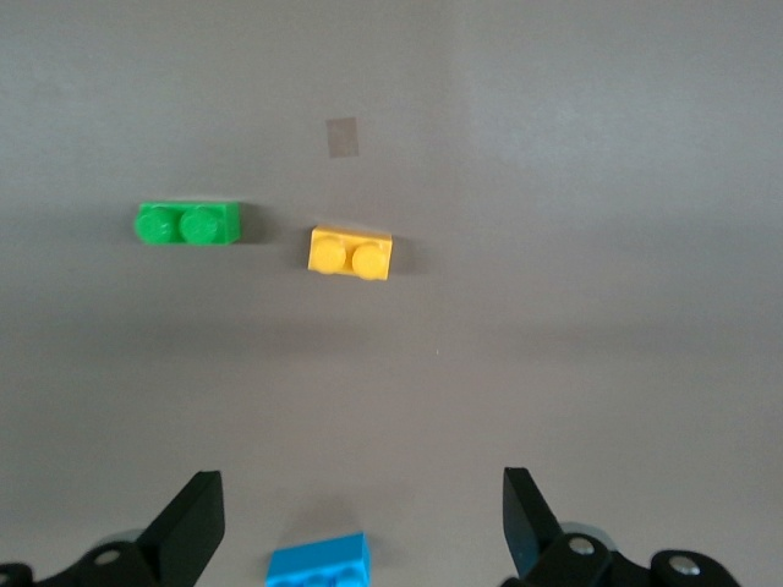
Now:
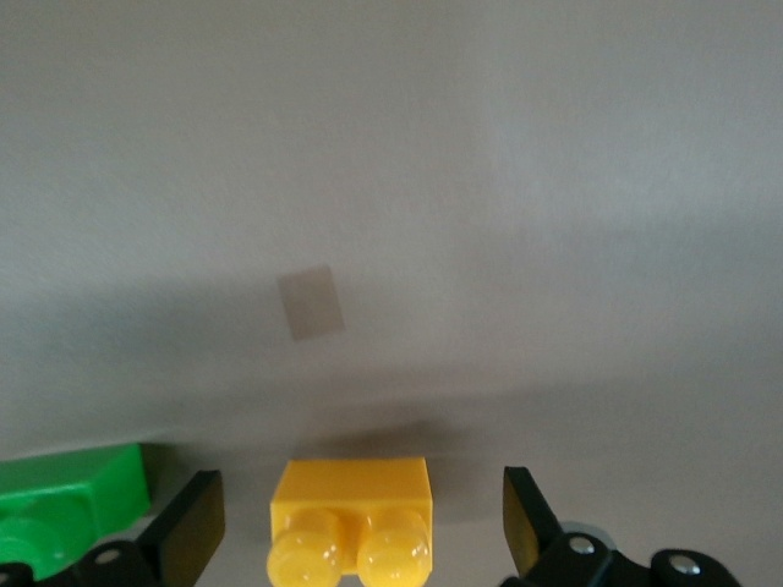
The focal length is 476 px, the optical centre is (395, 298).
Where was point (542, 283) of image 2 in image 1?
[469, 146]
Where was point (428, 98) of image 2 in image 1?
[423, 30]
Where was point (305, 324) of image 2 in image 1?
[337, 149]
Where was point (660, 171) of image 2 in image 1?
[544, 93]
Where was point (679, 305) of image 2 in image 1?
[542, 171]
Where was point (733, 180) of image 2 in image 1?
[583, 105]
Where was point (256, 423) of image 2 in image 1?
[303, 201]
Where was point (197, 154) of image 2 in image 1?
[291, 42]
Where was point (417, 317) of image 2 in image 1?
[399, 155]
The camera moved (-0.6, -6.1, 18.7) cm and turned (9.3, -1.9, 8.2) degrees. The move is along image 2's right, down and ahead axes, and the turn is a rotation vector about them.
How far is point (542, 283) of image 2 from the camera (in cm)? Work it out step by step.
Match in image 1: (469, 146)
Lens distortion: small
With the camera's turn undone = (469, 146) rotated by (-9.3, 1.9, -8.2) degrees = (466, 217)
Disparity in x = 466 - 542 = -76 px
Pixels from centre = 466 - 395 = 71 px
Depth = (focal length · move right - pixels from centre · move ahead) / disparity = (476 · (-0.6) - 71 · 18.7) / (-76) = (-285.6 - 1327.7) / (-76) = -1613.3 / (-76) = 21.2 cm
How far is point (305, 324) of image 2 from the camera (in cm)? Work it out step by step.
Match in image 1: (337, 149)
Lens distortion: small
With the camera's turn undone = (337, 149) rotated by (-9.3, 1.9, -8.2) degrees = (340, 239)
Disparity in y = 239 - 324 = -85 px
Pixels from centre = 239 - 298 = -59 px
Depth = (focal length · move down - pixels from centre · move ahead) / disparity = (476 · (-6.1) - (-59) · 18.7) / (-85) = (-2903.6 - (-1103.3)) / (-85) = -1800.3 / (-85) = 21.2 cm
